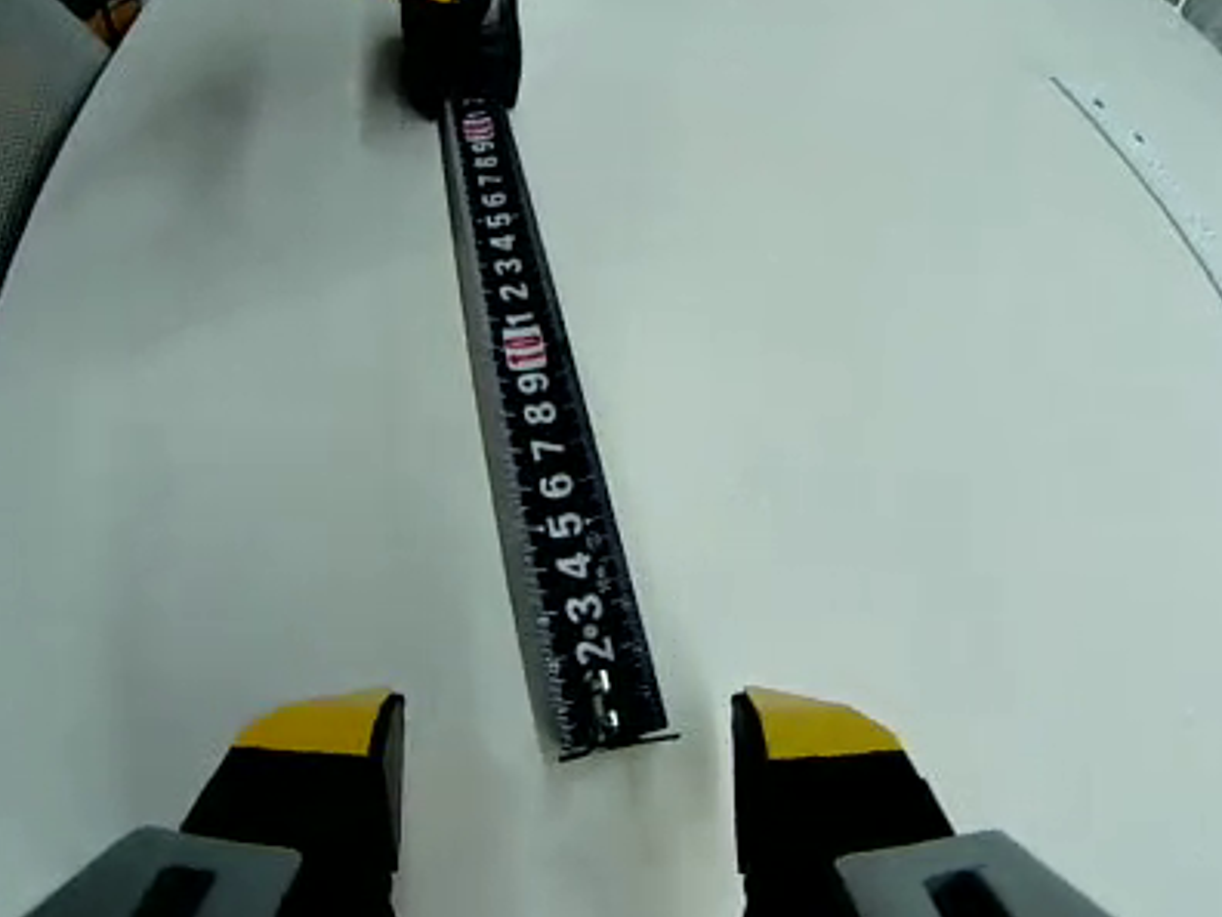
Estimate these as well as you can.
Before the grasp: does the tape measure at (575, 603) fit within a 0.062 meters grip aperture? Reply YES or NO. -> YES
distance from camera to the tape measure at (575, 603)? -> I'd say 0.139 meters.
